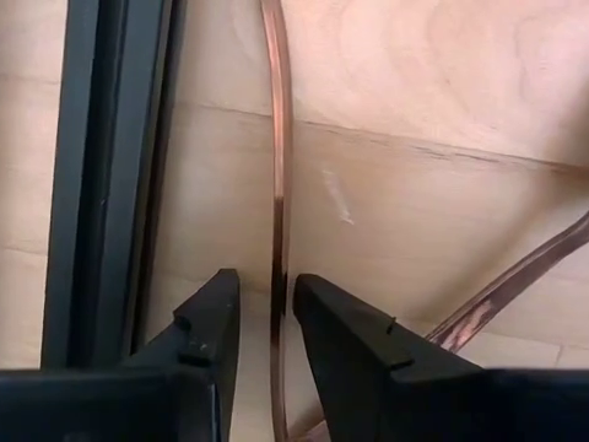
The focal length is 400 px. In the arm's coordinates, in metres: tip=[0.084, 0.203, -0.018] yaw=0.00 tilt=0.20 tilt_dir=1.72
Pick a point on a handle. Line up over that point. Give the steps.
Handle: at (276, 306)
Where the gripper would land: (276, 294)
Error right in the picture ≈ -0.001 m
Error up in the picture ≈ 0.000 m
Picture right, in the arm's axes = (cos(yaw), sin(yaw)) = (cos(0.00), sin(0.00)) = (1.000, 0.000)
Picture up, in the arm's axes = (-sin(yaw), cos(yaw)) = (0.000, 1.000)
Move = error right × picture right + error up × picture up = -0.001 × (1.000, 0.000) + 0.000 × (0.000, 1.000) = (-0.001, 0.000) m
New position = tip + move = (0.084, 0.203) + (-0.001, 0.000) = (0.083, 0.203) m
Distance to move = √((-0.001)² + 0.000²) = 0.001 m
Lined up before the move (within 0.02 m)? 0.001 < 0.02, so yes
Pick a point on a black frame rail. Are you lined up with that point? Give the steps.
Black frame rail: at (109, 184)
Where the gripper would land: (276, 294)
Error right in the picture ≈ -0.037 m
Error up in the picture ≈ 0.031 m
Picture right, in the arm's axes = (cos(yaw), sin(yaw)) = (cos(0.00), sin(0.00)) = (1.000, 0.000)
Picture up, in the arm's axes = (-sin(yaw), cos(yaw)) = (0.000, 1.000)
Move = error right × picture right + error up × picture up = -0.037 × (1.000, 0.000) + 0.031 × (0.000, 1.000) = (-0.037, 0.031) m
New position = tip + move = (0.084, 0.203) + (-0.037, 0.031) = (0.047, 0.234) m
Distance to move = √((-0.037)² + 0.031²) = 0.048 m
Lined up (within 0.02 m)? 0.048 ≥ 0.02, so no
